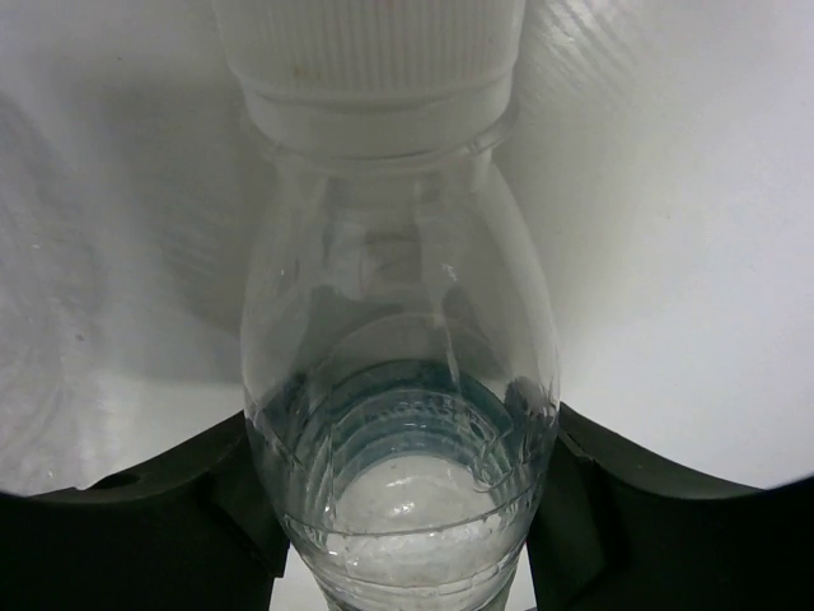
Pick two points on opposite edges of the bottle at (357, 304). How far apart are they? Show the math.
True size ≈ 7.8 cm
Opposite edges: (244, 313), (546, 290)
Size in the image = sqrt((546 - 244)^2 + (313 - 290)^2) = 303 px
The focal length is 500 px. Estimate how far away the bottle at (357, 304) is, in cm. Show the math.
Distance from the camera = focal length * true size / size in the image = 500 * 7.8 / 303 = 12.9 cm
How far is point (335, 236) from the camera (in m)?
0.115
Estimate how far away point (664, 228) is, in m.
0.118
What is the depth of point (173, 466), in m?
0.081
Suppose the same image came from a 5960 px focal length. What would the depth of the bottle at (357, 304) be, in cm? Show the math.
Distance from the camera = focal length * true size / size in the image = 5960 * 7.8 / 303 = 153.4 cm
